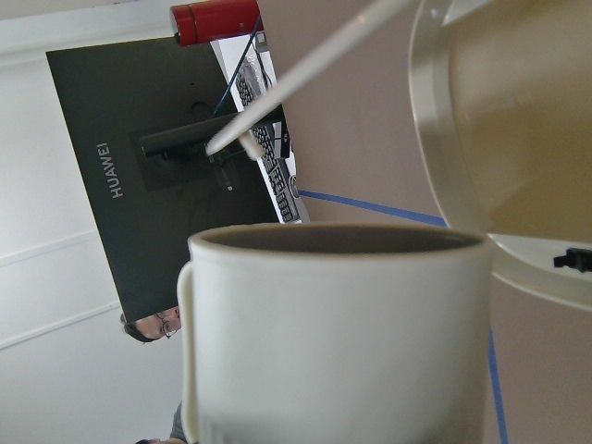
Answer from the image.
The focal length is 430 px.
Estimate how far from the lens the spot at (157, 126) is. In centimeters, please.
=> 81.5 cm
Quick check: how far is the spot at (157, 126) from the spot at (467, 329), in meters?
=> 0.765 m
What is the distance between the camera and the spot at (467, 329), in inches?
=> 6.3 in
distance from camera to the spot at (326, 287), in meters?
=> 0.090 m
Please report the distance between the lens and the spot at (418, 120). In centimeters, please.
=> 19.2 cm
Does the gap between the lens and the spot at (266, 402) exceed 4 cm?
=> yes
